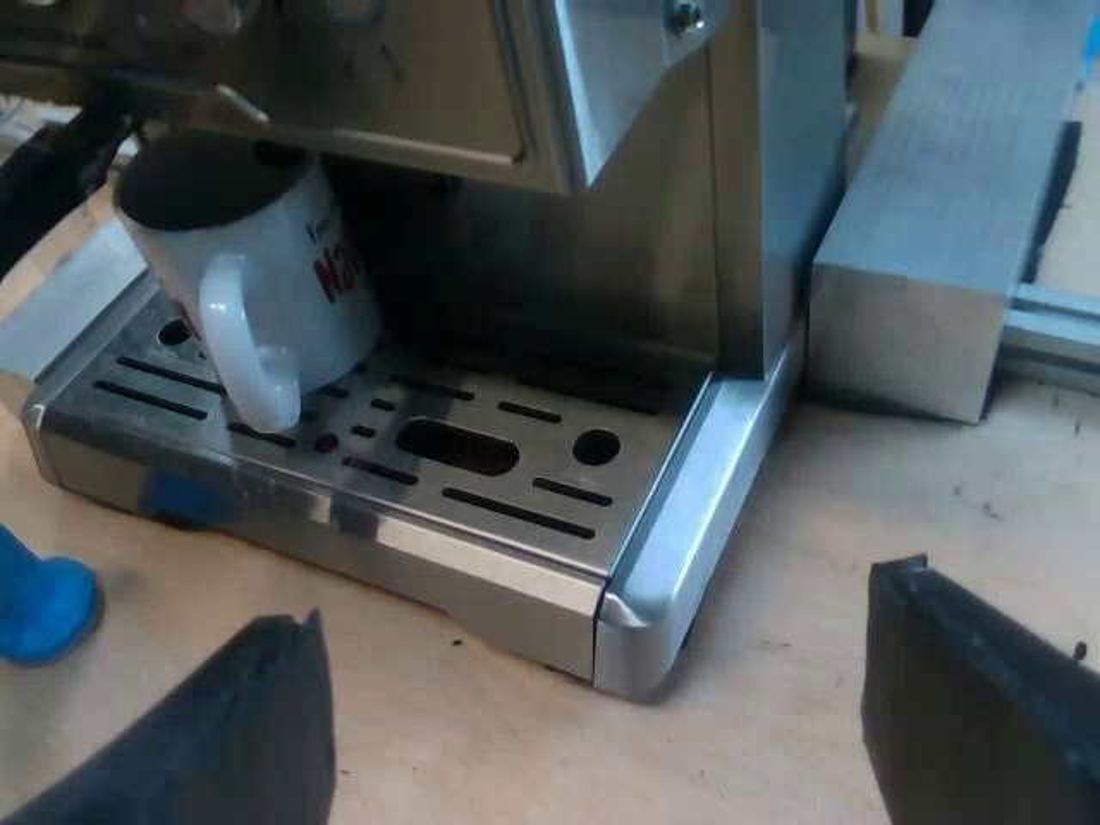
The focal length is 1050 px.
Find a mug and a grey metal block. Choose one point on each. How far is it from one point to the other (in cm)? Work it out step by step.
Mug: pixel (258, 284), depth ~ 41.2 cm
Grey metal block: pixel (937, 224), depth ~ 44.2 cm
Difference across the image ~ 27.7 cm
Depth difference = 44.2 - 41.2 = 3.0 cm
Straight-line distance = sqrt(difference across the image**2 + depth difference**2) = sqrt(27.7**2 + 3.0**2) = 27.9 cm
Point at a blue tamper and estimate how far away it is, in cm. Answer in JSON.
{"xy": [35, 602], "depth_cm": 45.5}
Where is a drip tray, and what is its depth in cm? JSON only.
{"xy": [499, 516], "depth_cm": 40.9}
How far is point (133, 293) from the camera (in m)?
0.533
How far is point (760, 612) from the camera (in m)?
0.430
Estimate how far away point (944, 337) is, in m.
0.440
